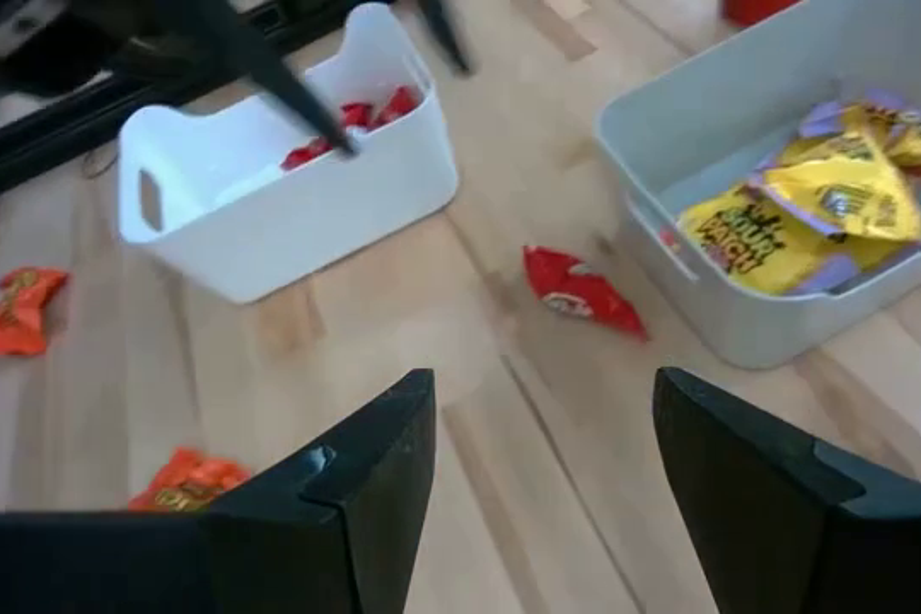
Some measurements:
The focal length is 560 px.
If this photo were rotated 90 degrees counterclockwise, would the red packet near (x=572, y=289) end up above or below the yellow Sour Patch packet near (x=834, y=179)?
below

Suppose the picture is drawn on a screen starting at its bottom row. Which shows up first, the red packet near (x=572, y=289) or the yellow Sour Patch packet near (x=834, y=179)?
the red packet

Suppose each object is pasted where the other one was. Is the yellow Sour Patch packet near (x=834, y=179) now to the left or right of the red packet near (x=572, y=289)?
left

